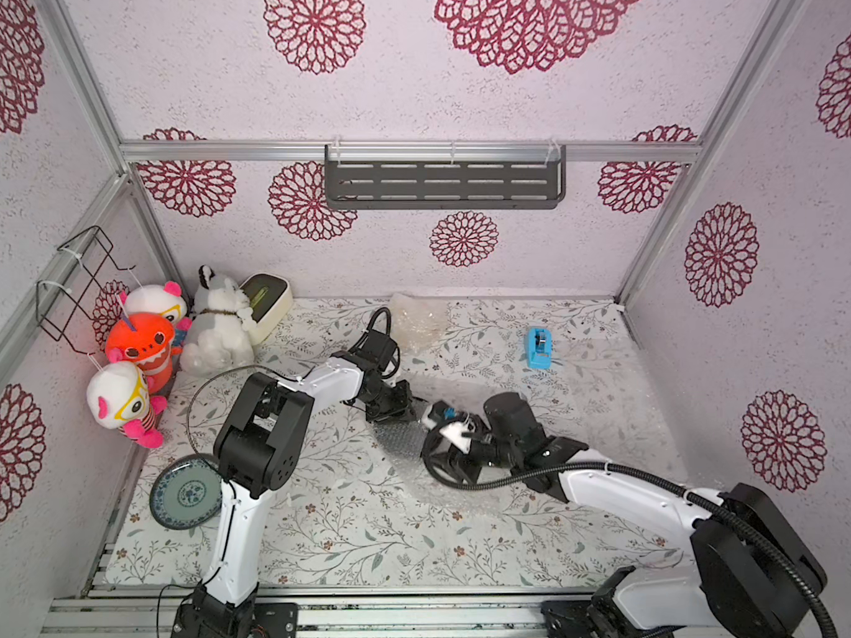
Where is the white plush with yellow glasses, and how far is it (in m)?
(119, 397), 0.819 m
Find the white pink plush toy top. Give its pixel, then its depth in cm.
(167, 299), 96.0 cm
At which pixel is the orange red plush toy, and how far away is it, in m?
(143, 340), 0.907 m
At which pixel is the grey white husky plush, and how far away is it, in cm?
(219, 340), 100.3 cm
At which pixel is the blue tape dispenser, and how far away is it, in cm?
(540, 342), 110.4 cm
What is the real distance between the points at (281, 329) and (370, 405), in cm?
40.9
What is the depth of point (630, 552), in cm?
83.9
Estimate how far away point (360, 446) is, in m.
0.97
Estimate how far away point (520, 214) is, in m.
1.09
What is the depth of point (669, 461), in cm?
94.8
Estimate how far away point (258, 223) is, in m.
1.10
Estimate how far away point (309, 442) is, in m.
0.97
